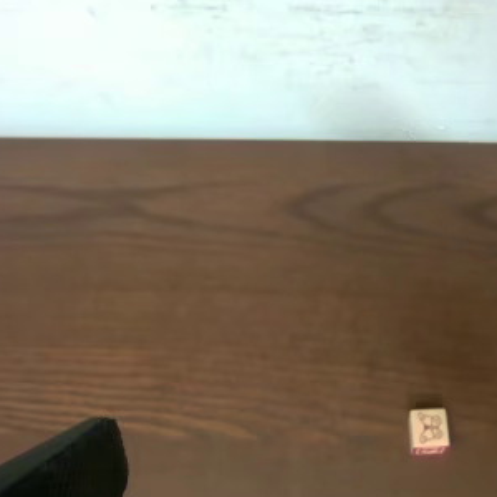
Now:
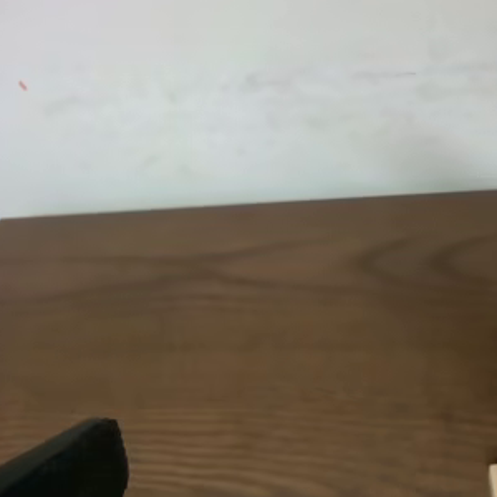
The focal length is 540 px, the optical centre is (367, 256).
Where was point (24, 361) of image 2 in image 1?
out of view
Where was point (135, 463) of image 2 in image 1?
[41, 403]
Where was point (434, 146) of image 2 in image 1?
[375, 92]
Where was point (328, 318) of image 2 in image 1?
[256, 262]
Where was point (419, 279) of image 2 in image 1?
[352, 227]
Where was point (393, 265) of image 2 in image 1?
[325, 212]
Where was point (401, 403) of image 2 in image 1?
[326, 349]
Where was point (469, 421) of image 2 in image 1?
[393, 368]
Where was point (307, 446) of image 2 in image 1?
[228, 389]
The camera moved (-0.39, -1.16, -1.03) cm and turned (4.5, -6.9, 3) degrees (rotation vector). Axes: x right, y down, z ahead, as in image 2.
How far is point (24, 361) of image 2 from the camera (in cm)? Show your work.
Match in image 1: out of view, so can't triangulate
Estimated depth ≈ 60.0 cm
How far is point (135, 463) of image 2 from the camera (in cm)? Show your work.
Match in image 1: (41, 403)
Lens distortion: small
Without the rotation = (41, 403) rotated by (-4.5, 6.9, -3) degrees = (126, 454)
Shift in x = 126 - 135 = -9 px, too small to triangulate
Estimated depth ≈ 51.3 cm
